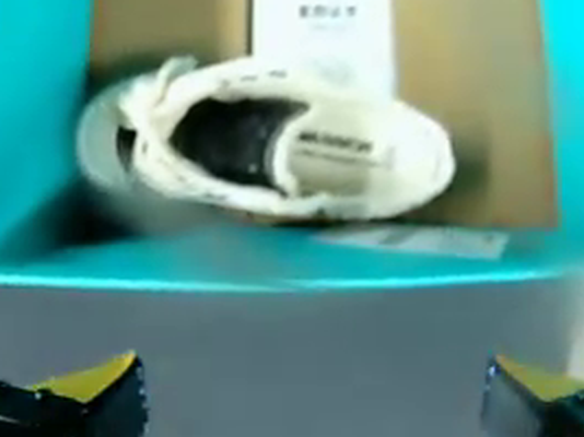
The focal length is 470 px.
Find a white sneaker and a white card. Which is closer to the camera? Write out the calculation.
White sneaker: pixel (246, 134), depth ≈ 27.1 cm
White card: pixel (329, 29), depth ≈ 34.6 cm
Comparison: 27.1 < 34.6
Closer to the camera: white sneaker
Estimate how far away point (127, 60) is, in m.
0.343
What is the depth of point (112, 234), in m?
0.331
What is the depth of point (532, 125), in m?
0.344
